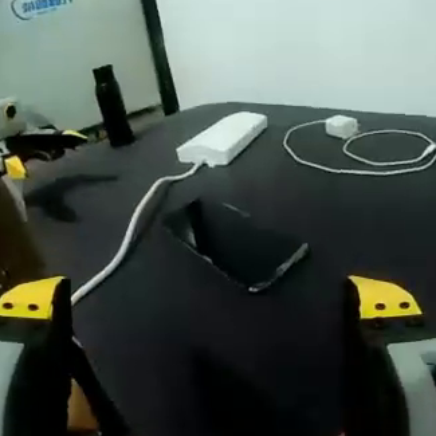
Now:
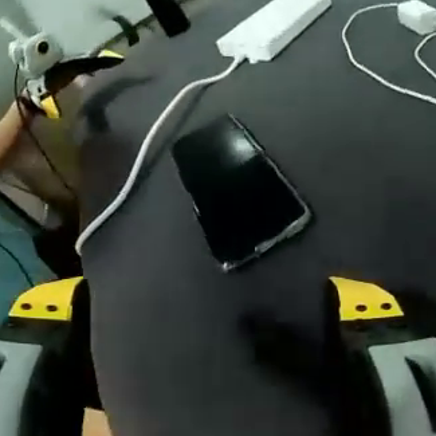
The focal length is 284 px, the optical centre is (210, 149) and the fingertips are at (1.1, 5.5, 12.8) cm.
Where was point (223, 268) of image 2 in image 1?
[249, 291]
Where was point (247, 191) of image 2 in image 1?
[249, 239]
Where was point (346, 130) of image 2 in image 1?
[307, 200]
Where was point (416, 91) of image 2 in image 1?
[349, 169]
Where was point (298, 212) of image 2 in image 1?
[298, 244]
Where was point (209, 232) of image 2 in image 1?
[227, 269]
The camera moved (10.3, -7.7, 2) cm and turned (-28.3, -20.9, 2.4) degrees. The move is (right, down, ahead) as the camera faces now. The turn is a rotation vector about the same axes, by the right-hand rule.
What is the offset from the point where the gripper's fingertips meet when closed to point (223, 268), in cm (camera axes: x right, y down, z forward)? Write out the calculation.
In image 1: (249, 291)
Lens distortion: large, but it has little effect on this depth
Corrected for the turn = (249, 291) rotated by (28.3, 20.9, -2.4) degrees = (359, 142)
Disparity in x = 359 - 223 = 136 px
Pixels from centre = 359 - 210 = 149 px
Depth = (focal length × move right - pixels from centre × move ahead) / disparity = (284 × 10.3 - 149 × 2) / 136 = (2925.2 - 298) / 136 = 2627.2 / 136 = 19.3 cm
Right of the camera ≈ 0.9 cm
Down from the camera ≈ 8.7 cm
Offset = (right, down, depth) - fingertips = (0.9, 8.7, 19.3) - (1.1, 5.5, 12.8) = (-0.2, 3.2, 6.5) cm
Between the fingers? no
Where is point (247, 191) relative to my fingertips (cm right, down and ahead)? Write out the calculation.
In image 1: (249, 239)
Lens distortion: small
Corrected for the turn = (249, 239) rotated by (28.3, 20.9, -2.4) degrees = (366, 91)
Disparity in x = 366 - 247 = 119 px
Pixels from centre = 366 - 210 = 156 px
Depth = (focal length × move right - pixels from centre × move ahead) / disparity = (284 × 10.3 - 156 × 2) / 119 = (2925.2 - 312) / 119 = 2613.2 / 119 = 22.0 cm
Right of the camera = (x - centre x) × depth / focal length = (247 - 210) × 22.0 / 284 = 2.9 cm
Down from the camera = (y - centre y) × depth / focal length = (191 - 149) × 22.0 / 284 = 3.3 cm
Offset = (right, down, depth) - fingertips = (2.9, 3.3, 22.0) - (1.1, 5.5, 12.8) = (1.8, -2.2, 9.2) cm
Between the fingers? no
